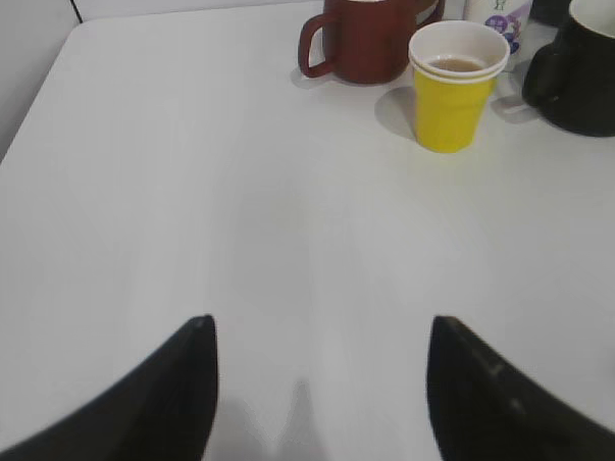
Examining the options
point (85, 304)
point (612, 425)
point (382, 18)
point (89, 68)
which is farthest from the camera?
point (89, 68)

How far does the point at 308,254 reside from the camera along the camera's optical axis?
0.350 meters

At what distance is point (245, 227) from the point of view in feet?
1.212

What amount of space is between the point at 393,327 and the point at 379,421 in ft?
0.187

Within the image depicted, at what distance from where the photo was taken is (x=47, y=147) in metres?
0.445

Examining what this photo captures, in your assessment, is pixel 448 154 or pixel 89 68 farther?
pixel 89 68

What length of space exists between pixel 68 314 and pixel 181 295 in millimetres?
73

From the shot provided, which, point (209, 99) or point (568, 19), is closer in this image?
point (568, 19)

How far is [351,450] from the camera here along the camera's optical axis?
0.873ft

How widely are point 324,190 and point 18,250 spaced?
230 mm

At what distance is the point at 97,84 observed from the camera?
0.506 metres

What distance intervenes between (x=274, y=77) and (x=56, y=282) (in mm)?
275

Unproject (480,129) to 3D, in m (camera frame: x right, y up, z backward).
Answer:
(0.146, 0.086, -0.422)

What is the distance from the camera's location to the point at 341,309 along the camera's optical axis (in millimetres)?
320

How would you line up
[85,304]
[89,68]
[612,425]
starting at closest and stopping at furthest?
[612,425] < [85,304] < [89,68]

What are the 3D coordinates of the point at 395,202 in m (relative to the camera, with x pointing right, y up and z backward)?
(0.066, 0.021, -0.376)

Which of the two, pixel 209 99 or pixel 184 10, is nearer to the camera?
pixel 209 99

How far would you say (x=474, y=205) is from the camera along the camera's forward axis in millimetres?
368

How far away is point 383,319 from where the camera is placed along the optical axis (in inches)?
12.32

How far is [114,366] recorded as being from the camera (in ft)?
1.004

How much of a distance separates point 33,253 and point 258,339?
0.185 metres

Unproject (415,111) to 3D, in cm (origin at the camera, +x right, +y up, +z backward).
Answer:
(8.8, 9.7, -40.6)

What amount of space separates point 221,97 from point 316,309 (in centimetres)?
25.2
